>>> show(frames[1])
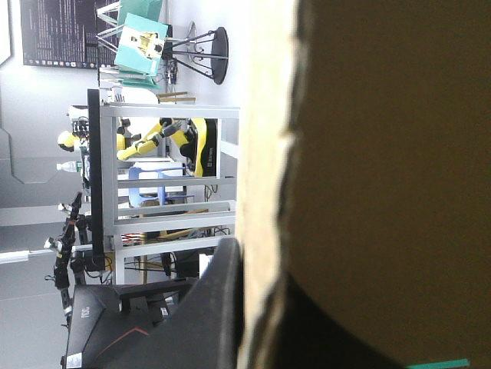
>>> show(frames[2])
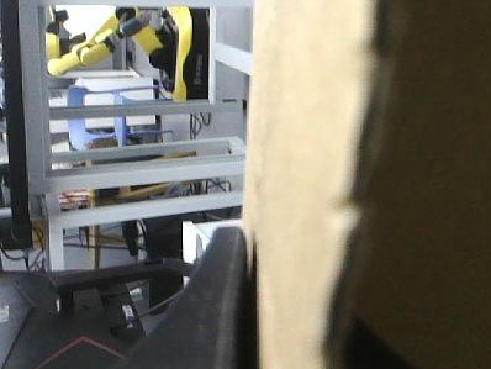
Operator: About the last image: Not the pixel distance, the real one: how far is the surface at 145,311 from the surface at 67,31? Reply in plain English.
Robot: The estimated distance from the surface at 67,31 to the surface at 145,311 is 215 cm.
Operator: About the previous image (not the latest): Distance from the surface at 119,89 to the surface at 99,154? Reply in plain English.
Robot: The straight-line distance between the surface at 99,154 and the surface at 119,89 is 188 cm.
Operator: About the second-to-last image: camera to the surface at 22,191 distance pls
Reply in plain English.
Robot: The z-distance from the camera to the surface at 22,191 is 499 cm.
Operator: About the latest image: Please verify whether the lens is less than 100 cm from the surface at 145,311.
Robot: No.
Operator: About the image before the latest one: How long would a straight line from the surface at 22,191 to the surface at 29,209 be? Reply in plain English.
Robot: Taking depth into account, the surface at 22,191 and the surface at 29,209 are 27 cm apart.
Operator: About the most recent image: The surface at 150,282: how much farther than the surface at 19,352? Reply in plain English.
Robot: Relative to the surface at 19,352, the surface at 150,282 is further back by 38 cm.
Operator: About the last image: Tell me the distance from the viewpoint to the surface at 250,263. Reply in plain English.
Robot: The surface at 250,263 has a depth from the camera of 11 cm.
